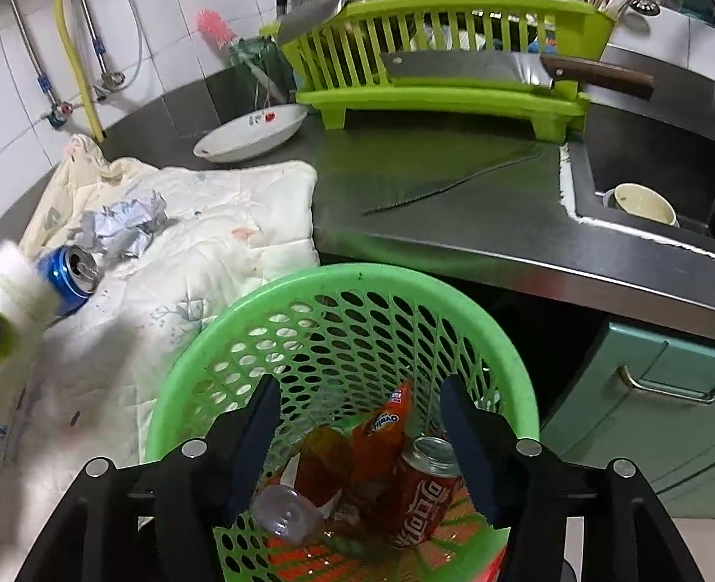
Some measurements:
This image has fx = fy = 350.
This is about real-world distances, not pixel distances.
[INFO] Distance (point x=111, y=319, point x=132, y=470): 9.6 inches
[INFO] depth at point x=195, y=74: 22.5 inches
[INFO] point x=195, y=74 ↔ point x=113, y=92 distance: 7.4 inches
